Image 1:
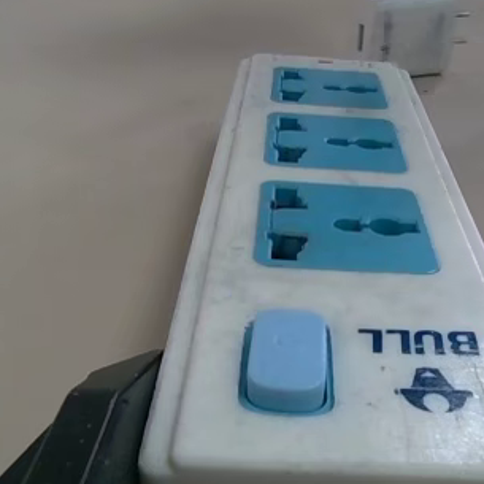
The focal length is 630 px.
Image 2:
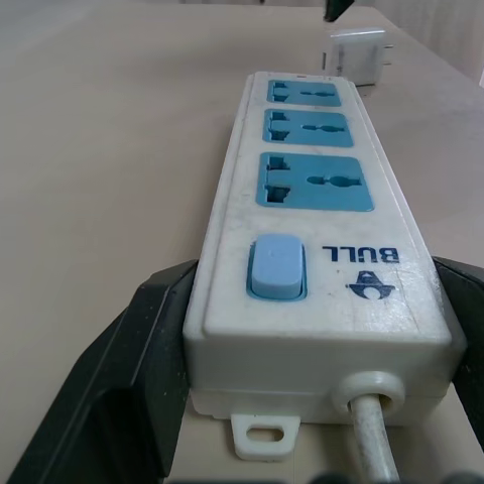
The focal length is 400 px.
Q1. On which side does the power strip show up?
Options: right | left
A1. right

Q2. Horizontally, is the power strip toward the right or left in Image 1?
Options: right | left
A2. right

